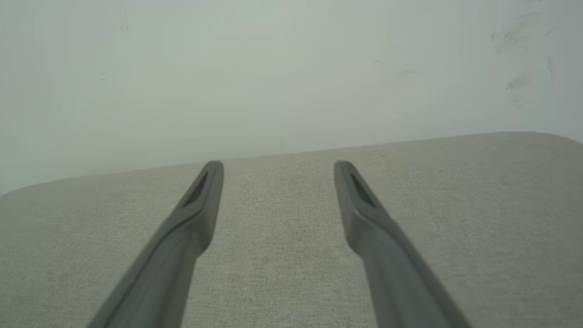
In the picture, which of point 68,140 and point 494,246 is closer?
point 494,246

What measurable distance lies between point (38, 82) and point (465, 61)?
3.114 feet

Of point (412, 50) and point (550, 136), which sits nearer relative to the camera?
point (550, 136)

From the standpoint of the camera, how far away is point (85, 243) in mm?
347

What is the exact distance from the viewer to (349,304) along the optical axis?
233 mm

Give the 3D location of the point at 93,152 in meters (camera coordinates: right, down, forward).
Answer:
(-0.530, -0.030, 0.715)

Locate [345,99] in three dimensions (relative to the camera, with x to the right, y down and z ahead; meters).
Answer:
(0.112, -0.136, 0.586)

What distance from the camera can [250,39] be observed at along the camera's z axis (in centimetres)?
54.2

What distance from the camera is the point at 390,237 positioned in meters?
0.077

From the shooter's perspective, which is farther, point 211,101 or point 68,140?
point 68,140

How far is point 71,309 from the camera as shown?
265mm

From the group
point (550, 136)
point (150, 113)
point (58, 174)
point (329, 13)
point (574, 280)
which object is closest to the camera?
point (574, 280)

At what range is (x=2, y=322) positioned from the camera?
0.859 ft

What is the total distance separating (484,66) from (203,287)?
60.2 centimetres

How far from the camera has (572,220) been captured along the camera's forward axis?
0.893 feet

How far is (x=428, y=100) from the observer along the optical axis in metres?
0.574

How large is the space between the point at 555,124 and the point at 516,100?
105 millimetres

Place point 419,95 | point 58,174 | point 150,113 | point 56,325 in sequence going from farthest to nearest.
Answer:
point 58,174, point 150,113, point 419,95, point 56,325

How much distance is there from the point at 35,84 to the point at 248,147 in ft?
1.790

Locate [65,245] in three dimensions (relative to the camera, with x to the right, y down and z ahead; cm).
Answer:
(-29.8, 10.8, 35.0)

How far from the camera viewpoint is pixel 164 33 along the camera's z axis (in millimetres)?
549

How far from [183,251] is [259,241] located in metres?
0.238

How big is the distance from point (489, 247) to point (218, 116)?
0.537 metres
